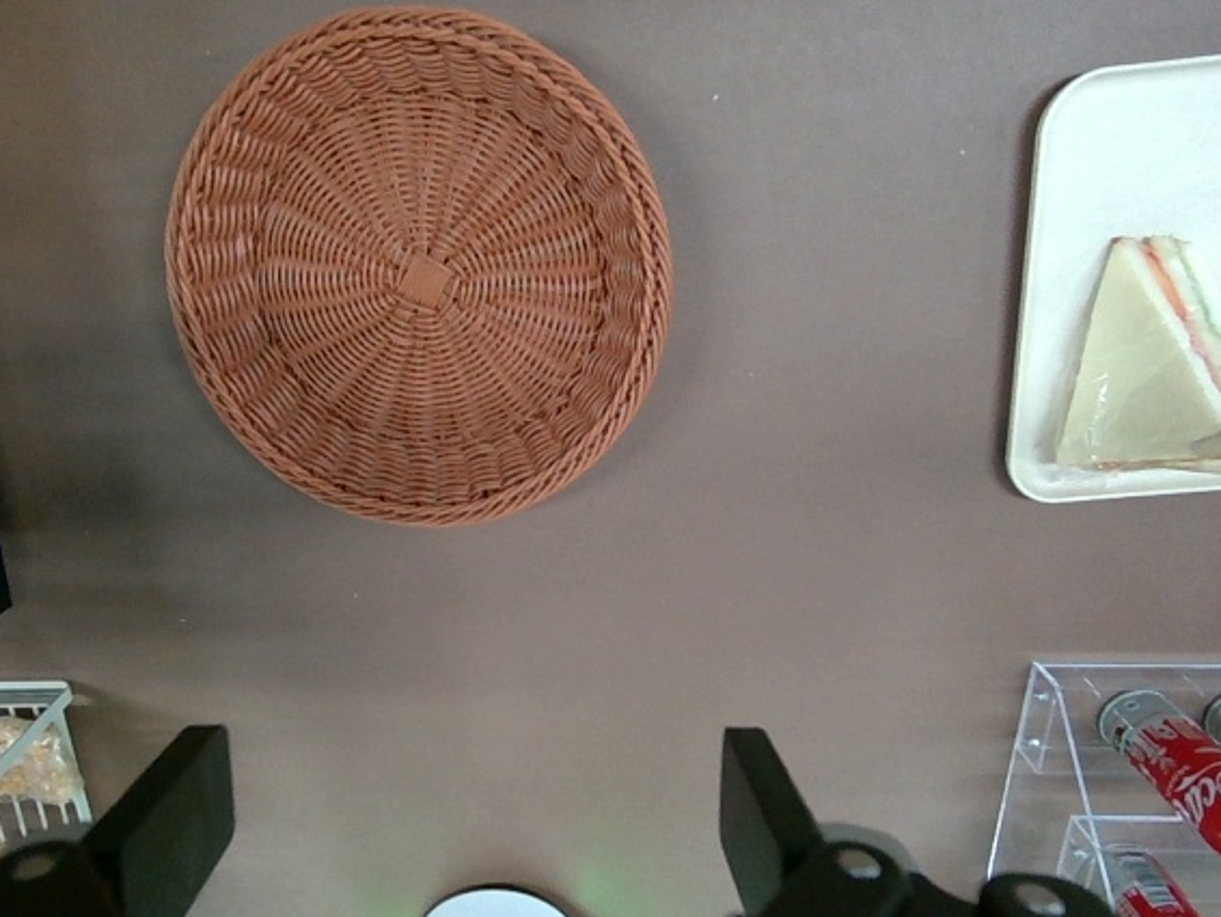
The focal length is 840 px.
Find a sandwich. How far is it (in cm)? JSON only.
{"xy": [1150, 357], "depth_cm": 48.4}
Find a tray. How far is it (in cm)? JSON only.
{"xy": [1068, 270], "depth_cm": 51.1}
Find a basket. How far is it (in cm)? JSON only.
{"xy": [421, 264], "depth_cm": 51.7}
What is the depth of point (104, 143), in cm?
51.2
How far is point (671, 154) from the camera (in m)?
0.501
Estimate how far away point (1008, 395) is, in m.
0.544
